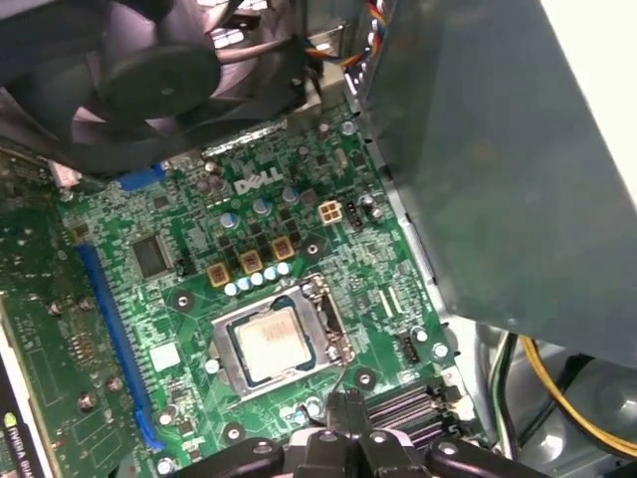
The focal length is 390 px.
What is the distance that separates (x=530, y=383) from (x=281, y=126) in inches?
8.01

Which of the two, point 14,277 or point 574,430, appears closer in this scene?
point 14,277

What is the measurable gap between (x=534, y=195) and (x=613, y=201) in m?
0.025

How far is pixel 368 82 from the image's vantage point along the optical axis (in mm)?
203

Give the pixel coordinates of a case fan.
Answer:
(150,70)

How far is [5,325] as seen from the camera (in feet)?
0.458

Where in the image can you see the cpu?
[271,344]

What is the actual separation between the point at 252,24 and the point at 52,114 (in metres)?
0.077

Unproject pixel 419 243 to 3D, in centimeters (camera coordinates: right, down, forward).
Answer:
(5.7, 0.0, 22.3)

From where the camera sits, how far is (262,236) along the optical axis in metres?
0.216

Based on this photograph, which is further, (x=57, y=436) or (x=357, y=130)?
(x=357, y=130)

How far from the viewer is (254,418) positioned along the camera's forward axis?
209 mm

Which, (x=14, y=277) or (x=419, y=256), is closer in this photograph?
(x=14, y=277)

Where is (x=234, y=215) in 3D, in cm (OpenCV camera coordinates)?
(-4.6, -1.5, 21.3)

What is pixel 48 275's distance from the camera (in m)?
0.170

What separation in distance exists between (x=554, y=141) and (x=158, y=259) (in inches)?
7.42

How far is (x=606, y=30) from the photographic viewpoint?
79 millimetres

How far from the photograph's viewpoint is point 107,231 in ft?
0.700

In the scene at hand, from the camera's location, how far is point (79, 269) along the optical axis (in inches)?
7.64
